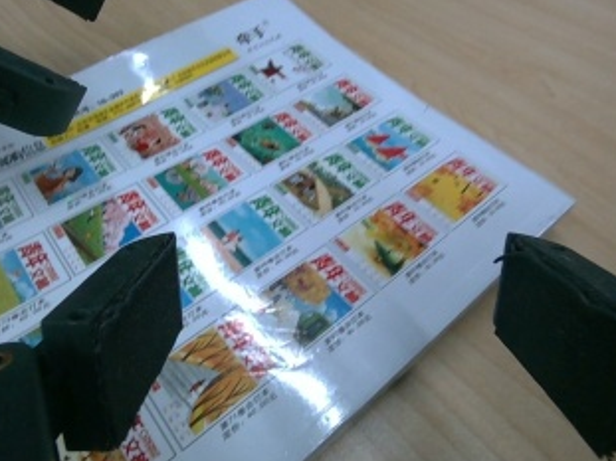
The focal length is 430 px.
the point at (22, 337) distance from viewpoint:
12.8 centimeters
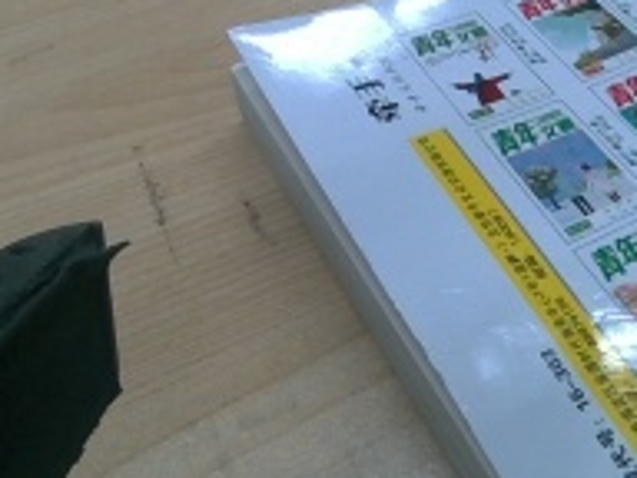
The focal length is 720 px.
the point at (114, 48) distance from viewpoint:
22.3 centimeters
